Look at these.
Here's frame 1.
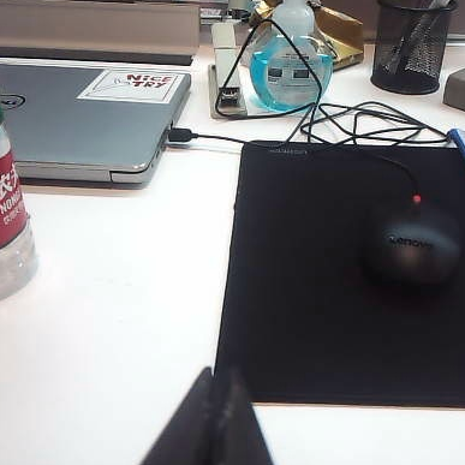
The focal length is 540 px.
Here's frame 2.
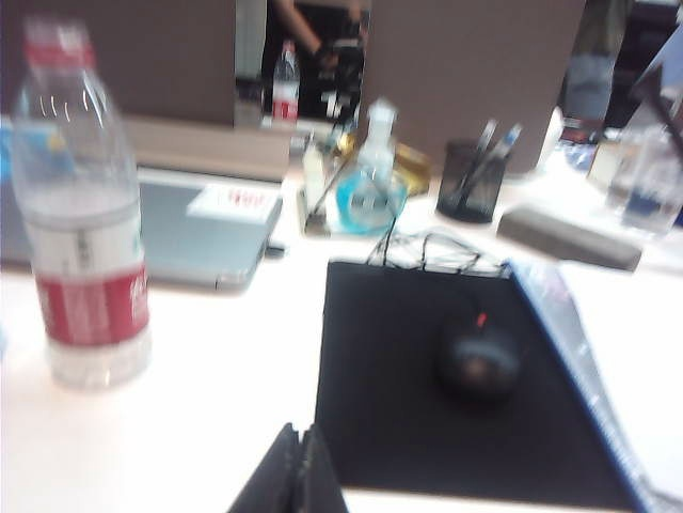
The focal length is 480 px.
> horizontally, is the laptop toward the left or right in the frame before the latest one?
Left.
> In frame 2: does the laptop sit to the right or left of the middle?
Left.
